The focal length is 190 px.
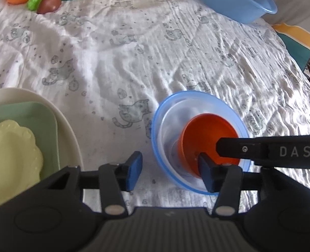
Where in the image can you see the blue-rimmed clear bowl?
(167,114)

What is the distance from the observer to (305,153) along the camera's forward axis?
0.073 meters

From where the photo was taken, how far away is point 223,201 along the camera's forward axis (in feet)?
0.220

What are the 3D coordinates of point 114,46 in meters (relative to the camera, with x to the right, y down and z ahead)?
(-0.061, -0.113, 0.250)

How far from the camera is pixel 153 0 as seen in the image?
34.6 cm

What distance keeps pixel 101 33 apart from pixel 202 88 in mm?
174

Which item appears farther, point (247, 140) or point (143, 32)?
point (143, 32)

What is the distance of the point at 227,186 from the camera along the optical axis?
79 mm

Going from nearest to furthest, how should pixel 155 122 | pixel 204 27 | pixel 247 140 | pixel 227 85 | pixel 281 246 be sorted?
pixel 281 246 < pixel 247 140 < pixel 155 122 < pixel 227 85 < pixel 204 27

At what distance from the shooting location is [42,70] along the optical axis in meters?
0.202

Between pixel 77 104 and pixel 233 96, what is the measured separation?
8.66 inches

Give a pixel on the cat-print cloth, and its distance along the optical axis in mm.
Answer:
[142,54], 258 mm

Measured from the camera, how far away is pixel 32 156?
14.4 cm

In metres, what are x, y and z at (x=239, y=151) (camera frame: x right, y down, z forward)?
(0.055, 0.018, 0.113)

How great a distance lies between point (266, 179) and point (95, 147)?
0.490ft

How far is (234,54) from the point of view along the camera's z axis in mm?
329

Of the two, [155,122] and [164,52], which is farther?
[164,52]

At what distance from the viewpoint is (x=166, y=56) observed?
271 mm
